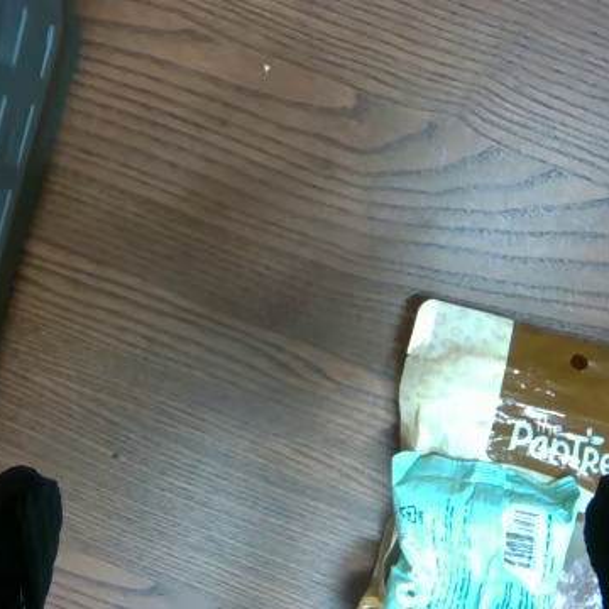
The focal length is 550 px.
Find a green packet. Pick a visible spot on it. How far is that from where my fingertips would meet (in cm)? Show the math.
Where the fingertips would meet: at (310, 500), depth ≈ 9.5 cm
Green packet: at (484, 518), depth ≈ 23.6 cm
Forward = object depth - fingertip depth = 23.6 - 9.5 = 14.1 cm
Right of the fingertips ≈ 7.4 cm
Down from the fingertips ≈ 5.8 cm
Straight-line distance = √(forward² + right² + down²) = √(14.1² + 7.4² + 5.8²) = 16.9 cm
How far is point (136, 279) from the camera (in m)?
0.278
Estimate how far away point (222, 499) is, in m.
0.295
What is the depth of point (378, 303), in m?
0.272
